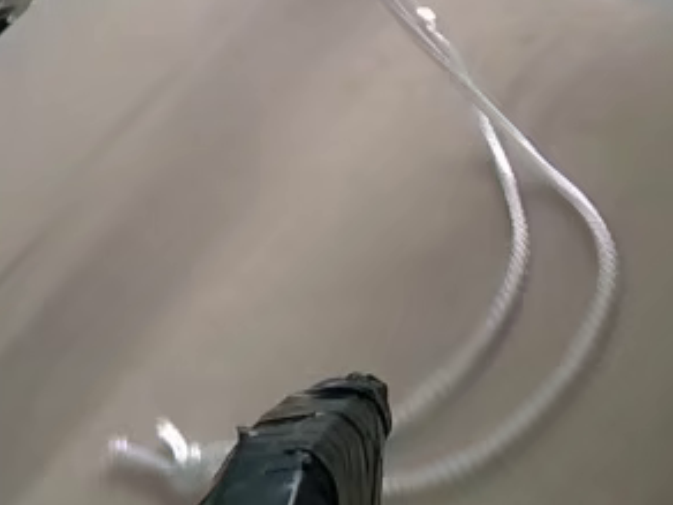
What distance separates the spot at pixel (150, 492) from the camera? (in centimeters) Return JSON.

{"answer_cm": 18.5}

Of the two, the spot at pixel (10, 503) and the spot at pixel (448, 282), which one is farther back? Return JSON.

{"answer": "spot at pixel (10, 503)"}

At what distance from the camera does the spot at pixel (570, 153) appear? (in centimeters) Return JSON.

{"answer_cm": 16.3}

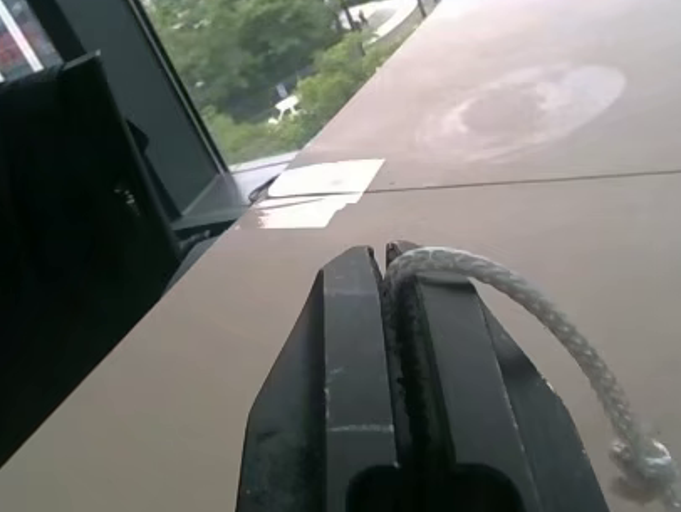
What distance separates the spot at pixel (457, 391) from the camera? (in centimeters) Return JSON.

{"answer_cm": 6.6}

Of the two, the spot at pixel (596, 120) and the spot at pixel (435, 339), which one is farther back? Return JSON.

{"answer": "spot at pixel (596, 120)"}

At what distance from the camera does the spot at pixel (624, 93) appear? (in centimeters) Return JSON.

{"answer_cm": 36.2}

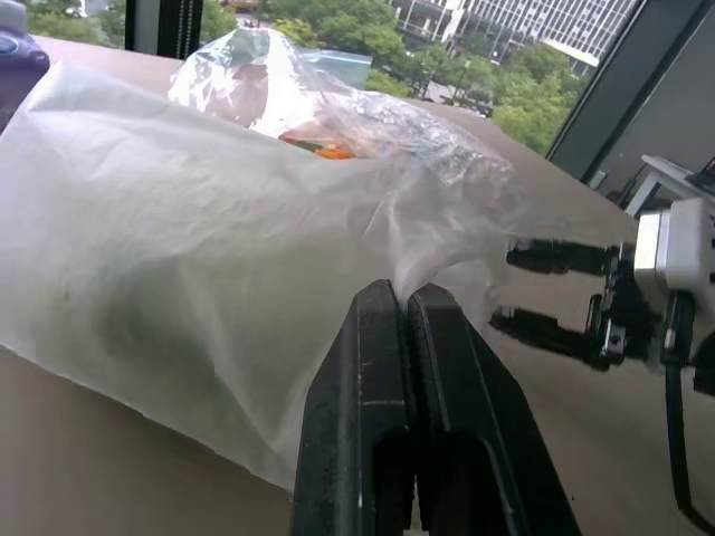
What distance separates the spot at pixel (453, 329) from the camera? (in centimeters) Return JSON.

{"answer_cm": 7.2}

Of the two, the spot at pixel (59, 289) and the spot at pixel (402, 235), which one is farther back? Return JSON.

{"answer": "spot at pixel (59, 289)"}

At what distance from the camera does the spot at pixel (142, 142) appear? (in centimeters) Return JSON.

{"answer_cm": 16.3}

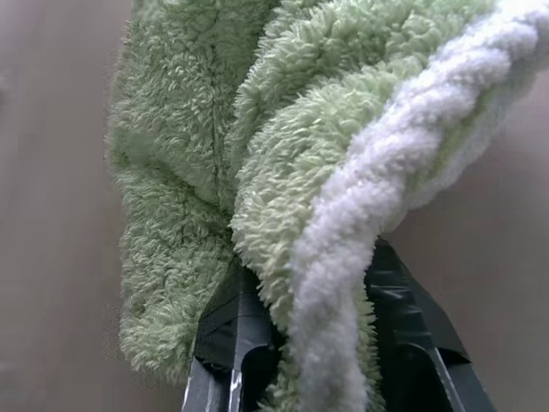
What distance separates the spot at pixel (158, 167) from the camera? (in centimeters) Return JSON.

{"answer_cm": 10.0}

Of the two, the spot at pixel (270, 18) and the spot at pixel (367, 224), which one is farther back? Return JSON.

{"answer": "spot at pixel (270, 18)"}

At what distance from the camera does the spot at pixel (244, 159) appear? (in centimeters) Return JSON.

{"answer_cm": 8.1}

